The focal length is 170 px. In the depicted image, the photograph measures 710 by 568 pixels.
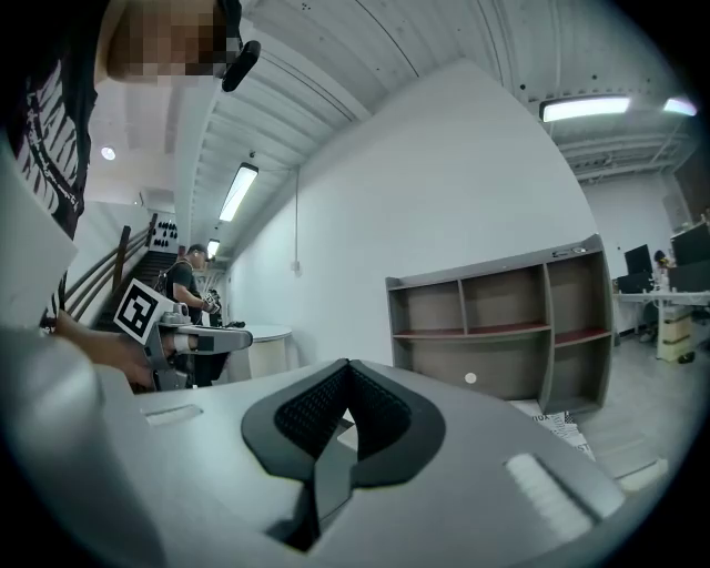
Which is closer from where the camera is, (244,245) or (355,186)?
(355,186)

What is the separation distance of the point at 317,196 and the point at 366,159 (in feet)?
1.825

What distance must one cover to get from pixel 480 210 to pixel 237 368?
219.1 cm

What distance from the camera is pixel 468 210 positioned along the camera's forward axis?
63.7 centimetres

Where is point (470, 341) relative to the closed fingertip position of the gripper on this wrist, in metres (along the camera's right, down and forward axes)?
(0.501, 0.203, 0.500)

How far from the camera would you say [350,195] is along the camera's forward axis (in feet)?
3.704

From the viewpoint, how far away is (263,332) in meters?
1.189

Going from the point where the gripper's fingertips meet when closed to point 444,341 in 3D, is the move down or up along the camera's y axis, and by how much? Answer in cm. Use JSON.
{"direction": "down", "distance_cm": 21.9}

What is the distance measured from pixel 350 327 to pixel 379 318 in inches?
9.48

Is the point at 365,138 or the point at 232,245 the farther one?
the point at 232,245

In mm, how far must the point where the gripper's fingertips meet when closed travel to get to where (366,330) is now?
908

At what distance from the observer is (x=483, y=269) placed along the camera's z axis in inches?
23.02

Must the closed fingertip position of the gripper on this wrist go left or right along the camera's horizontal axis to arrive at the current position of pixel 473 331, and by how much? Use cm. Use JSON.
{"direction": "right", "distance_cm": 46.0}

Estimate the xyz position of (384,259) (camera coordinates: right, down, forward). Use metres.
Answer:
(0.168, -0.123, 0.926)

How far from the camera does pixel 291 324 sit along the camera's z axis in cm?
155.9

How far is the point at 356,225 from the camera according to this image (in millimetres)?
1071

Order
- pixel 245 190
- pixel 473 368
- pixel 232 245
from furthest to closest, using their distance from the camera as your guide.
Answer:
pixel 232 245 → pixel 245 190 → pixel 473 368

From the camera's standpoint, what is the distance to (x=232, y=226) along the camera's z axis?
2832 mm

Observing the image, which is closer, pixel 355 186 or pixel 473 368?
pixel 473 368

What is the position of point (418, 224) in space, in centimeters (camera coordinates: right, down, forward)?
(32.7, -28.7, 79.7)

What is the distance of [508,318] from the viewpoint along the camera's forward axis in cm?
51.8

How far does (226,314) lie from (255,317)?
295.6 centimetres

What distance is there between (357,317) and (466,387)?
69.2 centimetres

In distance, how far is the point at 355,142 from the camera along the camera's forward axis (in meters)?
1.132

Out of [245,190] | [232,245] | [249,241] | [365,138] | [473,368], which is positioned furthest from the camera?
[232,245]

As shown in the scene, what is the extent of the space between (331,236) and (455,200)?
0.859 meters

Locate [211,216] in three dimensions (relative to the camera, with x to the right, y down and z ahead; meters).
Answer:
(-2.534, -1.137, 2.331)
